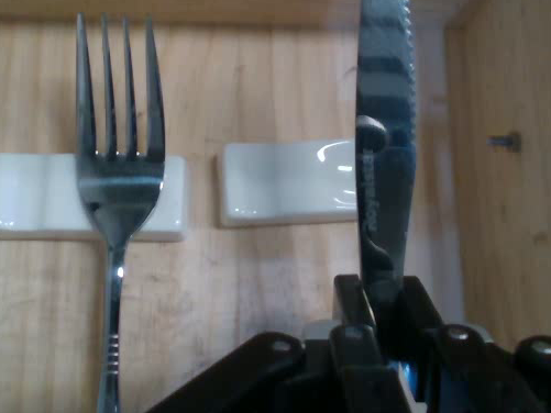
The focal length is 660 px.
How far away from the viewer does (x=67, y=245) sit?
0.858 ft

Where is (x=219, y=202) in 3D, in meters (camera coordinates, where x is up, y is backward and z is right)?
(0.002, -0.271, -0.023)

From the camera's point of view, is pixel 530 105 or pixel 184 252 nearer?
pixel 530 105

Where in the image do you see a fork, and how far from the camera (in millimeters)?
(117, 172), 247 millimeters

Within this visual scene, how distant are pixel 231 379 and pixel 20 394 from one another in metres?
0.16

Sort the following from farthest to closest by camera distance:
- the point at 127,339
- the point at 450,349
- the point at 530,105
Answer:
the point at 127,339
the point at 530,105
the point at 450,349

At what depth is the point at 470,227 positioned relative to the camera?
27.2 cm

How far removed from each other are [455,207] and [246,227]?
0.287ft

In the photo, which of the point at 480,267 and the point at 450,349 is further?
the point at 480,267

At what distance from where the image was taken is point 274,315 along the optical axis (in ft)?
0.87

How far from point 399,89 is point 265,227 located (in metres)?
0.11

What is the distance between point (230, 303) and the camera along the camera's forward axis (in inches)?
10.38

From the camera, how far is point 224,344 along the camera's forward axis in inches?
10.24

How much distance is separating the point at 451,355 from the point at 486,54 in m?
0.17

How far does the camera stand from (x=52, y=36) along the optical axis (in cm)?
28.0

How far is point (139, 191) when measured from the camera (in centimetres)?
24.7

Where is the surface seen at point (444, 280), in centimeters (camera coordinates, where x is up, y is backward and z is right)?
(-3.0, -27.4, 6.9)

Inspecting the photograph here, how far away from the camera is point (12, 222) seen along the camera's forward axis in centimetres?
24.6

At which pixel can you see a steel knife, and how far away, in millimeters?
(385, 149), 174 millimeters
